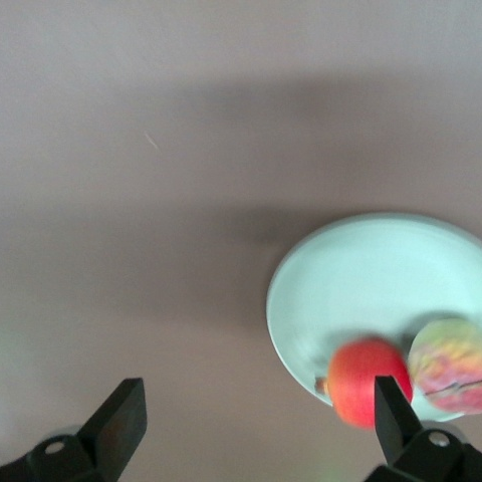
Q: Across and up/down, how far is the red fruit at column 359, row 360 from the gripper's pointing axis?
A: right by 8.1 centimeters, down by 7.1 centimeters
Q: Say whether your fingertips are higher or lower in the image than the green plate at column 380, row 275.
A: lower
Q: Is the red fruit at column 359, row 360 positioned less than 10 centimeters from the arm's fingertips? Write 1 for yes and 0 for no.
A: 0
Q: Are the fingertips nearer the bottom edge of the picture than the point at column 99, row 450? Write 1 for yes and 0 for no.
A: 0
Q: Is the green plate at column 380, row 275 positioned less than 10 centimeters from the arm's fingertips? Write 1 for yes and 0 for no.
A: 0
